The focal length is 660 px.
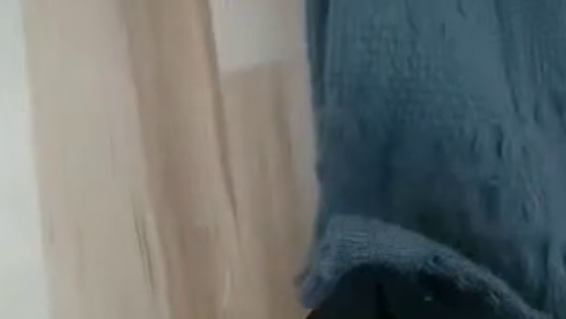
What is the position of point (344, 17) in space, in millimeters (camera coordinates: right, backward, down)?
(11, -117, -25)

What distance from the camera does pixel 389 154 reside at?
4.40 inches

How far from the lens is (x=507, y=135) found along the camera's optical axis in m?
0.110

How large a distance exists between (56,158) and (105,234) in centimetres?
2.1

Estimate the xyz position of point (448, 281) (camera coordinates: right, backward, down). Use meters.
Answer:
(0.026, -0.101, 0.019)

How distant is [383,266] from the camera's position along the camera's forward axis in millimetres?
104

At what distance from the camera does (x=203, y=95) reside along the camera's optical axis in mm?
151

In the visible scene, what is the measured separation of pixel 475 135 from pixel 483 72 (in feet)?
0.039

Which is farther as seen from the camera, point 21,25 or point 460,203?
point 21,25

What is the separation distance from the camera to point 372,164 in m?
0.112

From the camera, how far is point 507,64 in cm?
11.5

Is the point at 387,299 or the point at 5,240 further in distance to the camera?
the point at 5,240

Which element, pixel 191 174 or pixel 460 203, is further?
pixel 191 174

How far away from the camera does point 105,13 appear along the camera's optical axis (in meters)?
0.158

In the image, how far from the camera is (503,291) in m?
0.101

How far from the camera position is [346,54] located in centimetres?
11.5

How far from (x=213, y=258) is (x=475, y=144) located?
0.064 m

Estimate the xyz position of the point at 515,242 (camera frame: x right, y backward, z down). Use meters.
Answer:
(0.038, -0.106, 0.014)

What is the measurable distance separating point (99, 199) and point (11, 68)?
3.8cm

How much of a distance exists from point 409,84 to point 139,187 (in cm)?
6.8

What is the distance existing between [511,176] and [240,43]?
0.071 metres
